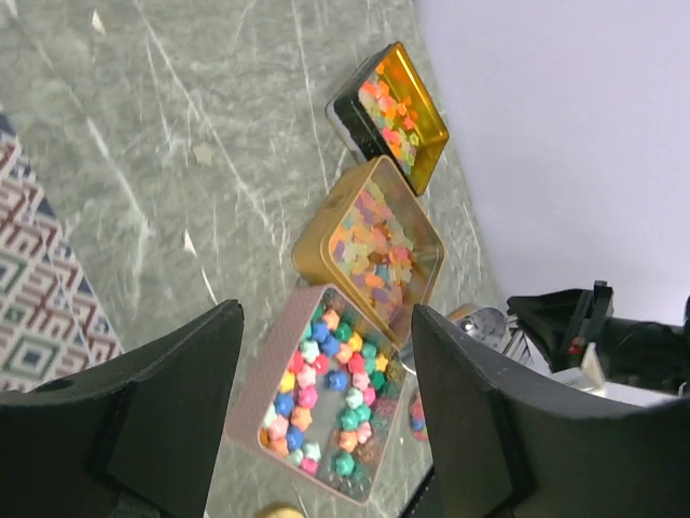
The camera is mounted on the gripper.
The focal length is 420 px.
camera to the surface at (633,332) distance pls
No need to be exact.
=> approximately 344 mm
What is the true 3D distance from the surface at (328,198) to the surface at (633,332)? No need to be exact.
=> approximately 341 mm
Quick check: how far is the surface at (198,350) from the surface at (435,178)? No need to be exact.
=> approximately 684 mm
